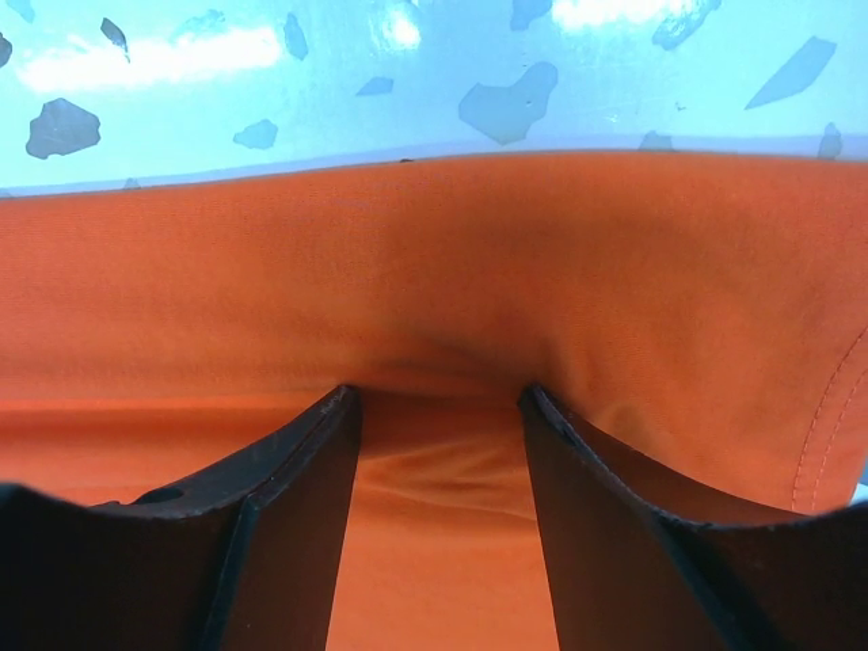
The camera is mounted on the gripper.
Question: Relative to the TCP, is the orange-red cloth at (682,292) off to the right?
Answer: yes

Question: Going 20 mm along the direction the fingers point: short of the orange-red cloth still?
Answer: no

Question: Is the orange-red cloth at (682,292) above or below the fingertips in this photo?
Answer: above

